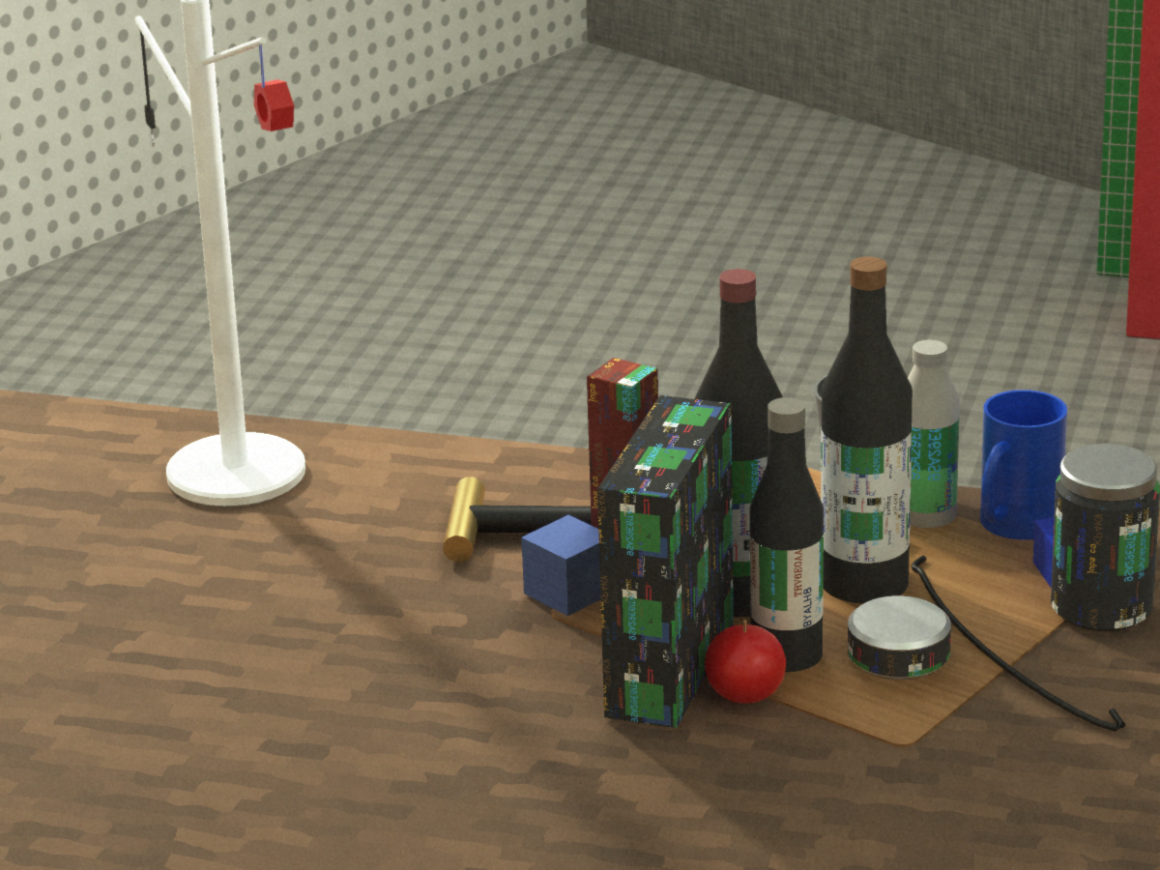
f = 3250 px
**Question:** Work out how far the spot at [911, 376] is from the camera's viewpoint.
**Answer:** The spot at [911, 376] lies at roughly 286 cm from the camera.

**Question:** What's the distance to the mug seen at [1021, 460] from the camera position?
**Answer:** From where the picture was taken, the mug seen at [1021, 460] is about 284 cm away.

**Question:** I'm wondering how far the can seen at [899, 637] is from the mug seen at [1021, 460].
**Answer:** The estimated distance from the can seen at [899, 637] to the mug seen at [1021, 460] is 26 cm.

